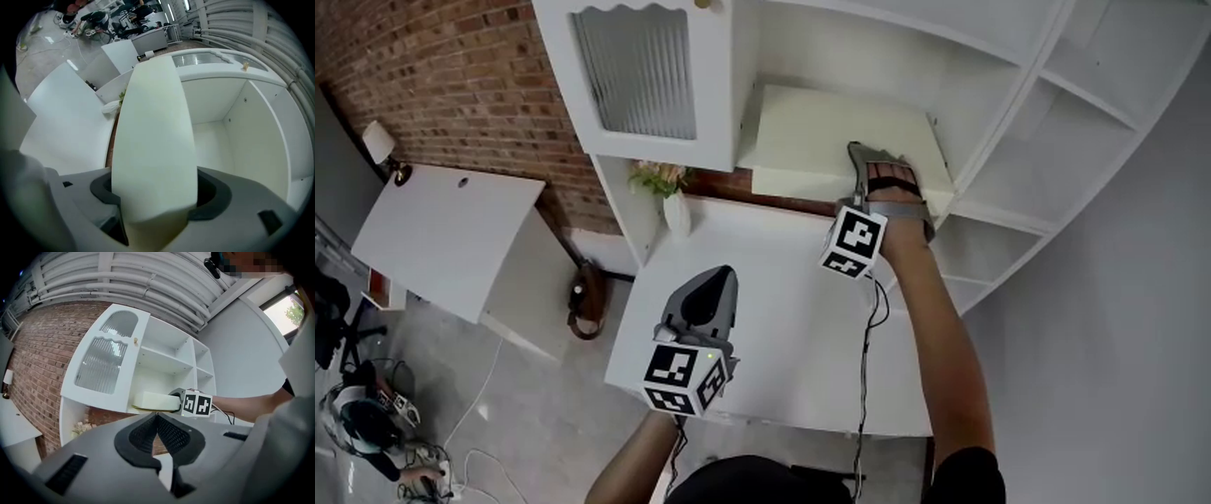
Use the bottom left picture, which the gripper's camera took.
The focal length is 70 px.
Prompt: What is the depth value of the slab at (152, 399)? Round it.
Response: 26 centimeters.

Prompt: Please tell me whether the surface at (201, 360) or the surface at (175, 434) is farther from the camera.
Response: The surface at (201, 360).

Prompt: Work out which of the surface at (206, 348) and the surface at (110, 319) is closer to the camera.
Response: The surface at (110, 319).

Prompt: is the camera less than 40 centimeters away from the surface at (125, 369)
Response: Yep.

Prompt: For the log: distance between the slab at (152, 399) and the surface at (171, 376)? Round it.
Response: 47 centimeters.

